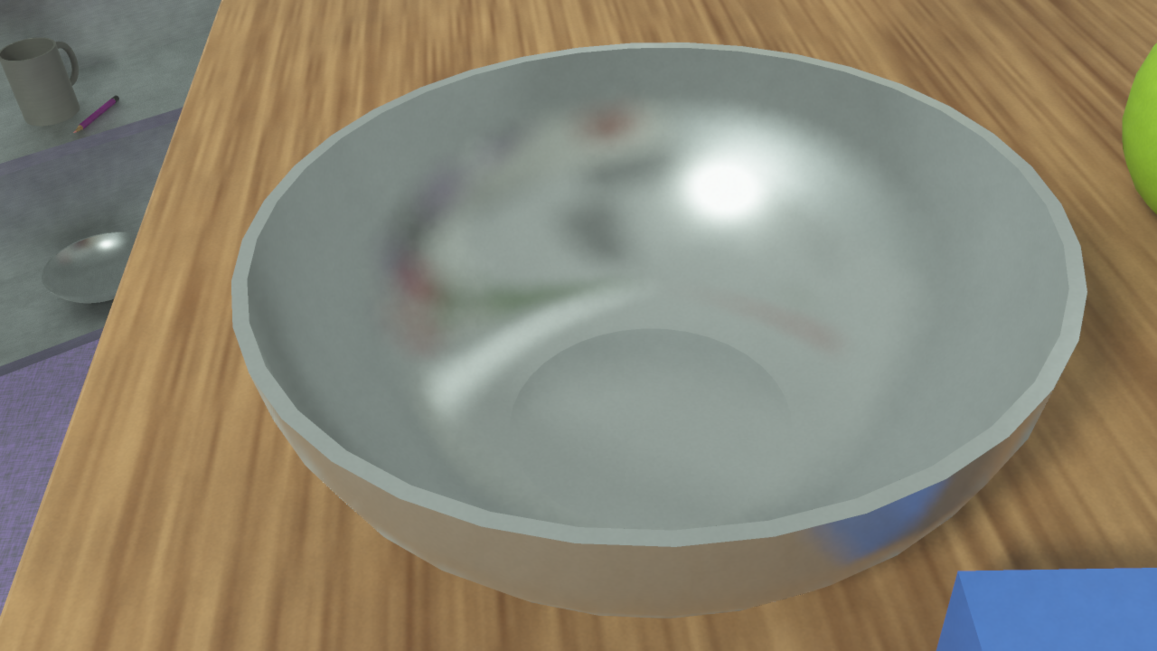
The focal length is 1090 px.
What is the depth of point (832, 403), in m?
0.25
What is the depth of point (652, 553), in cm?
15.6
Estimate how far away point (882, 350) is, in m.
0.25
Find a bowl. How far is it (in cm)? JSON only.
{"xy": [658, 322], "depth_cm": 27.8}
